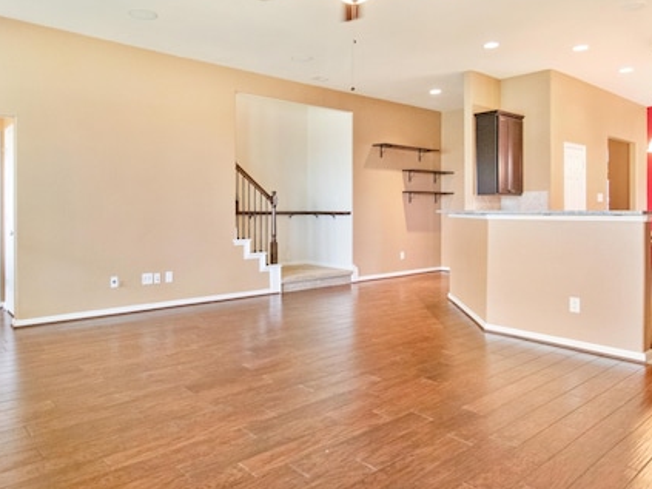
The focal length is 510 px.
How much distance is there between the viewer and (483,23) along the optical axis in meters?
5.05

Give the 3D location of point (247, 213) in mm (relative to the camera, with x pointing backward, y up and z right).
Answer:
(-7287, 448, -1142)

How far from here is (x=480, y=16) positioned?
4837mm

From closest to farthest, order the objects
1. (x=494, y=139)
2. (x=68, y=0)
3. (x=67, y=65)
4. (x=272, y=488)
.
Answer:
(x=272, y=488) → (x=68, y=0) → (x=67, y=65) → (x=494, y=139)

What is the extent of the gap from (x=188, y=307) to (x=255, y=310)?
2.69 feet

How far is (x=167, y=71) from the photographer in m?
5.87

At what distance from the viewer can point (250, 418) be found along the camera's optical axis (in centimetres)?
290

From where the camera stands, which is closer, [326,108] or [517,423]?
[517,423]

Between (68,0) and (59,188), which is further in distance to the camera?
(59,188)

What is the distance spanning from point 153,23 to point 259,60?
1.57m

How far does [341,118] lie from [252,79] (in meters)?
1.97

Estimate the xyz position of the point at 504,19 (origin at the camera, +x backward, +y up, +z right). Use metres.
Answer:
(-4.94, 2.16, 1.71)

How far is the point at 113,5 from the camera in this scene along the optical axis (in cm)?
445

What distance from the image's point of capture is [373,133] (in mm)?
8420

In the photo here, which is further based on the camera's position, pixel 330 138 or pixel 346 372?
pixel 330 138

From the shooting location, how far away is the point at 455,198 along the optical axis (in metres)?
9.62

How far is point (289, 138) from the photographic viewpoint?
8.52 m

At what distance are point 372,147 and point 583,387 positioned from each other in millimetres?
5627

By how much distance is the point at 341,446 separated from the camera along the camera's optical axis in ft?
8.44

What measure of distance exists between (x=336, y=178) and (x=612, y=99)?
14.8 ft

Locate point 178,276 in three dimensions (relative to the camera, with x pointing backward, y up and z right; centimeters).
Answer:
(-609, -39, -180)

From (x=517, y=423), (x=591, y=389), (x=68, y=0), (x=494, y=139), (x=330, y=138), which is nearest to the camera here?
(x=517, y=423)

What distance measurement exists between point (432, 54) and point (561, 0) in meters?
1.74
